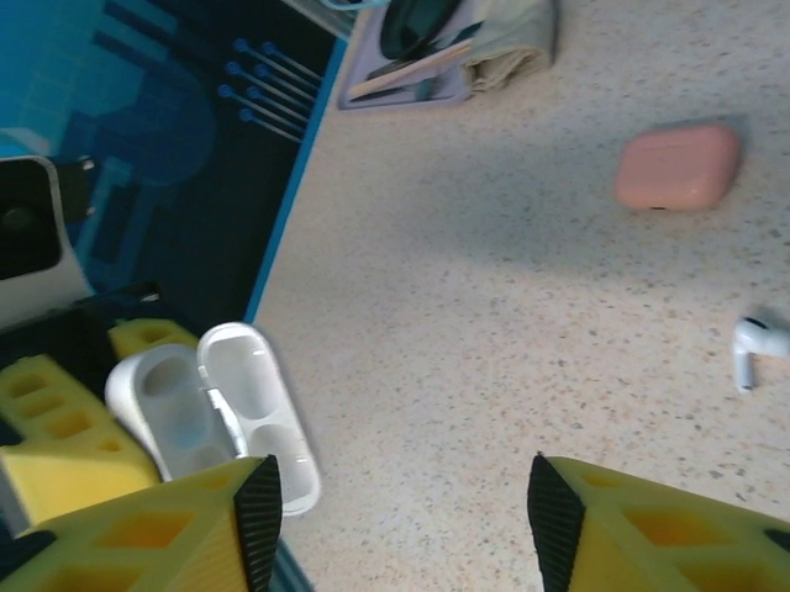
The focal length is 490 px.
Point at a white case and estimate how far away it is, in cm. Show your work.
Location: (210, 419)
Edge pixels: (154, 459), (292, 404)
Size in pixels = √((292 − 154)² + (459 − 404)²) = 149 px
True size ≈ 3.8 cm
Depth = focal length × true size / size in pixels = 490 × 3.8 / 149 = 12.5 cm
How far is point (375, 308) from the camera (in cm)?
46.7
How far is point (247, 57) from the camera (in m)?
0.73
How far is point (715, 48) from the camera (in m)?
0.27
